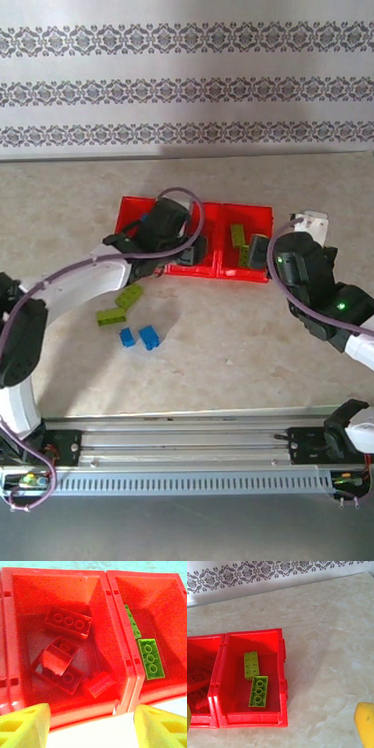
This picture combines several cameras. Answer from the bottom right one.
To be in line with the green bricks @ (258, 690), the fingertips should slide twenty-six millimetres left.
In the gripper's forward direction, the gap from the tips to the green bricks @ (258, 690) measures one hundred ninety-four millimetres.
